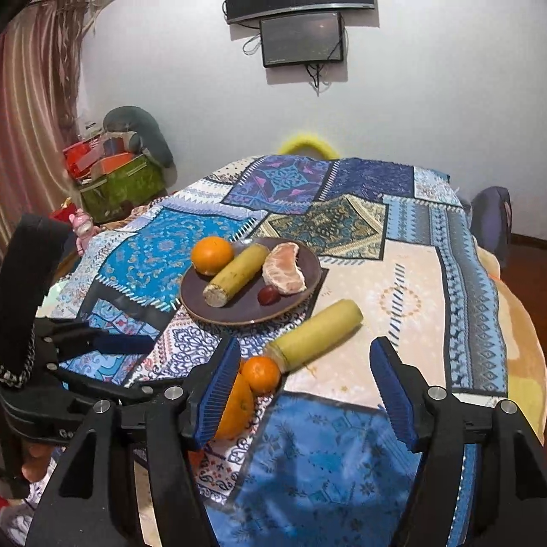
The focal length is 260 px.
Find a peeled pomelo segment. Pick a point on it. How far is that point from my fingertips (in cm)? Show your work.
Where the fingertips would meet: at (305, 350), depth ~ 12.9 cm
Peeled pomelo segment: at (281, 272), depth ~ 32.5 cm
Ahead = object depth - fingertip depth = 32.5 - 12.9 = 19.6 cm
Right of the fingertips ~ -2.8 cm
Down from the fingertips ~ -4.4 cm
Straight-line distance = sqrt(ahead**2 + right**2 + down**2) = sqrt(19.6**2 + (-2.8)**2 + (-4.4)**2) = 20.3 cm
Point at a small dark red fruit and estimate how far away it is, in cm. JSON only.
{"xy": [267, 297], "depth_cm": 30.3}
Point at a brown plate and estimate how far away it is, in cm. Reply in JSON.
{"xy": [242, 310], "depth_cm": 30.4}
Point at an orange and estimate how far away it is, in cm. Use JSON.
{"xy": [213, 251], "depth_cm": 34.1}
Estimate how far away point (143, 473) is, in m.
0.152
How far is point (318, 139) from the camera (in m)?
1.220
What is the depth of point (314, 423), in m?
0.208
